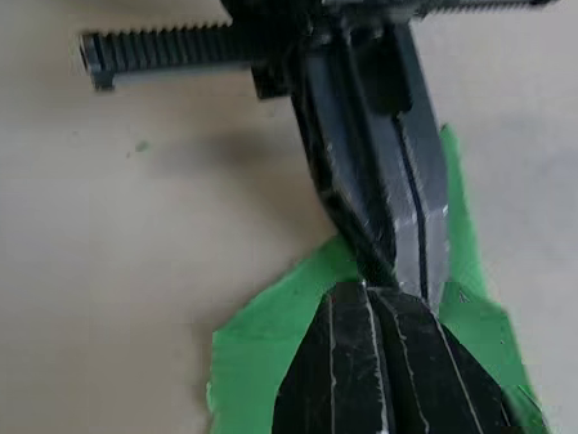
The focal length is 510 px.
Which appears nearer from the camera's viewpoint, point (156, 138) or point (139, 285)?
point (139, 285)

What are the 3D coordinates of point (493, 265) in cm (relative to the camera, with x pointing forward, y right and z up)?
(14.0, 5.9, -1.4)

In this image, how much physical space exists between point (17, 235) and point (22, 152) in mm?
27

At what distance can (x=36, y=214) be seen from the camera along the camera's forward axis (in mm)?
135

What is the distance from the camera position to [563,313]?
0.435 feet

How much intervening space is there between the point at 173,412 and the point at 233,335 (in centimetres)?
2.2

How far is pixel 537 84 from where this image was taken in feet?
0.597

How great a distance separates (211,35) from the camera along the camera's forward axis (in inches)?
4.90

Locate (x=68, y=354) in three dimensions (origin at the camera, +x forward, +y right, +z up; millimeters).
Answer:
(116, -49, -31)

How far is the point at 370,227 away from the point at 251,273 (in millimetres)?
35

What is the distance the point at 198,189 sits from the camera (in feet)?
0.471

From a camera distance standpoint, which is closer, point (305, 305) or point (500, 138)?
point (305, 305)

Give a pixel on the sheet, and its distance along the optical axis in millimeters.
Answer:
(247, 358), 121 millimeters

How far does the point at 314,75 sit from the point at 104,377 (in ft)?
0.272

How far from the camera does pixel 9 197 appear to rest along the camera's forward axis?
13.7cm

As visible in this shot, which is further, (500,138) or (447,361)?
(500,138)

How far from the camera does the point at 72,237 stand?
132 millimetres

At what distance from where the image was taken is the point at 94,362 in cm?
11.5
